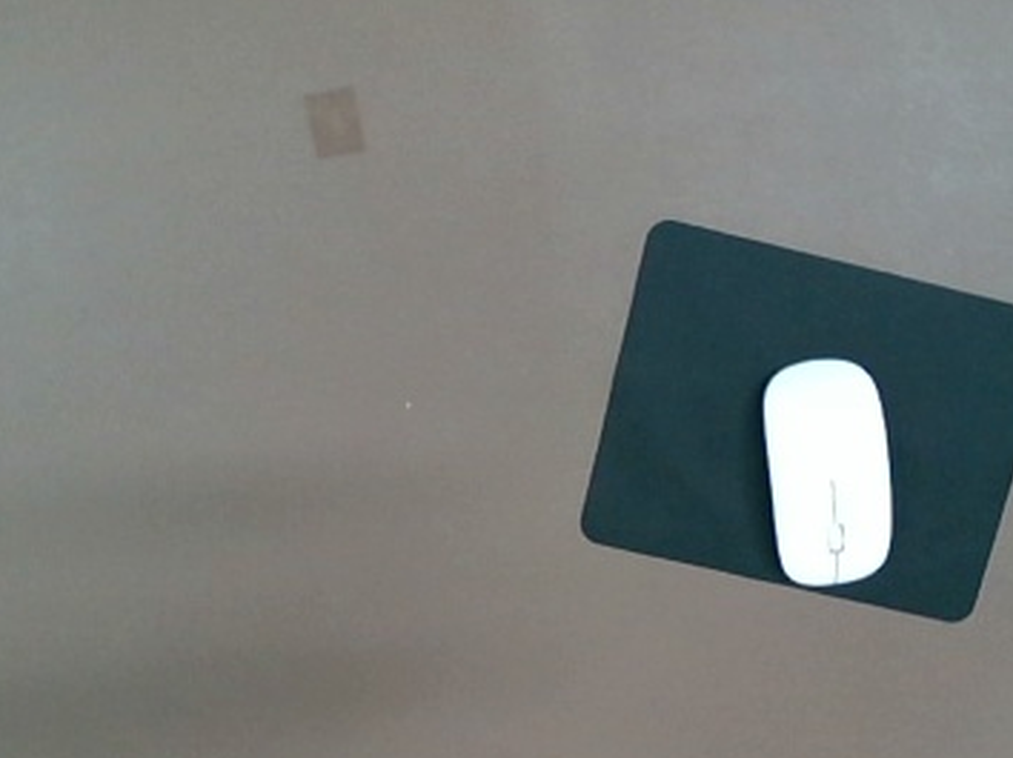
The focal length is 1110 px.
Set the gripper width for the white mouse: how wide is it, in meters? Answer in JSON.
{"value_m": 0.057}
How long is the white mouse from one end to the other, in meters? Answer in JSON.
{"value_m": 0.111}
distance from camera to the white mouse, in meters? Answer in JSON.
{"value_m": 0.534}
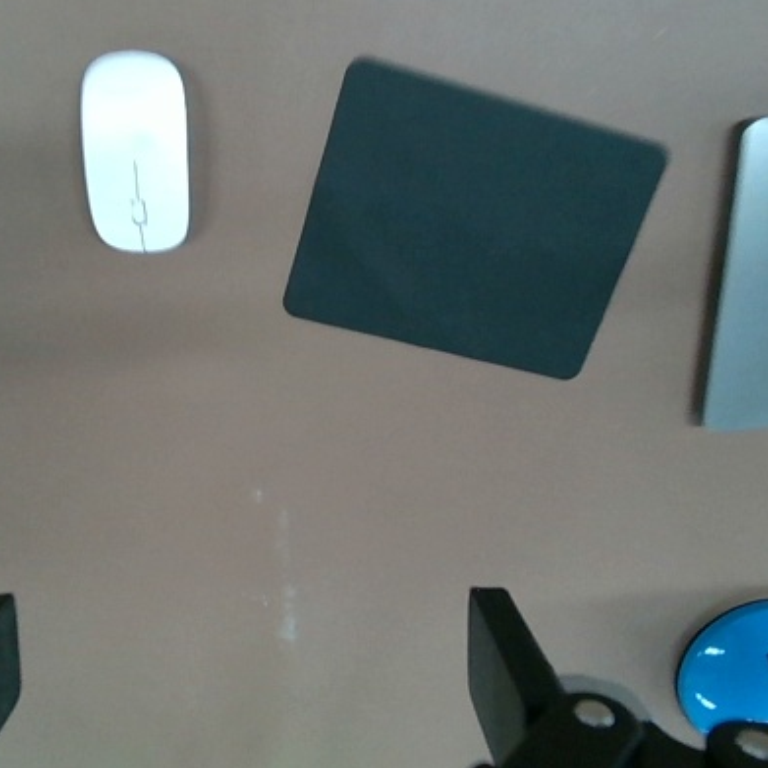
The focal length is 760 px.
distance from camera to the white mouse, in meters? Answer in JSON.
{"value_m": 0.425}
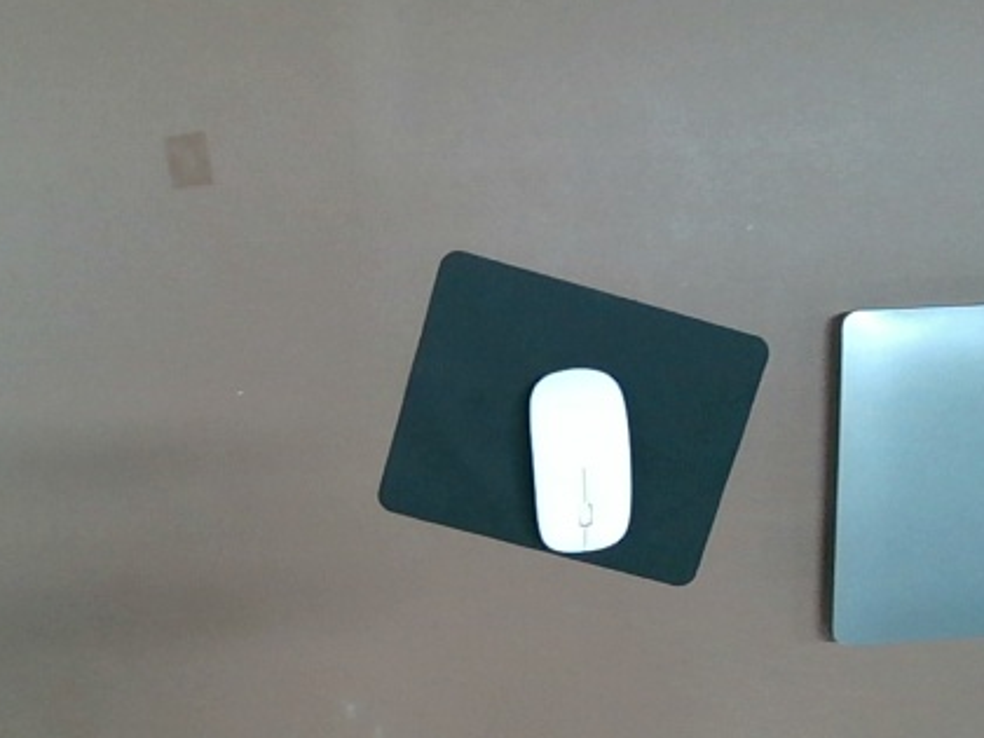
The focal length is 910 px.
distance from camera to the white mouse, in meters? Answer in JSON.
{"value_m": 0.539}
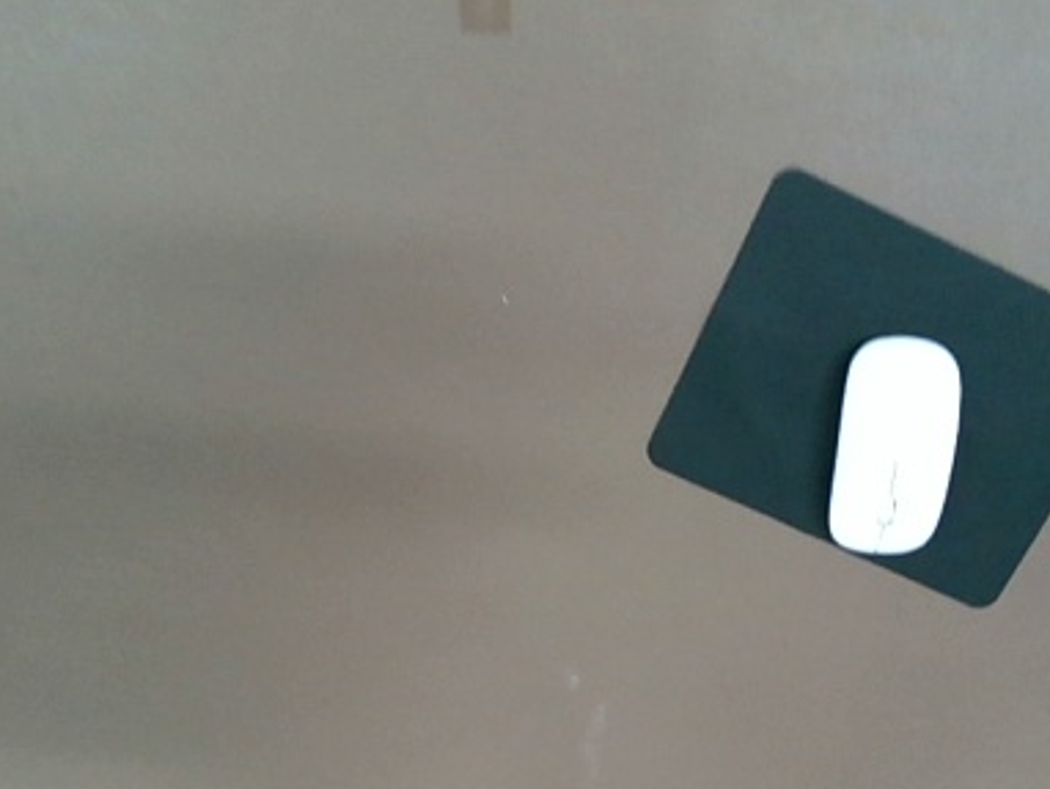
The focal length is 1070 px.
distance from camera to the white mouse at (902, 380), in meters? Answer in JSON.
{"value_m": 0.522}
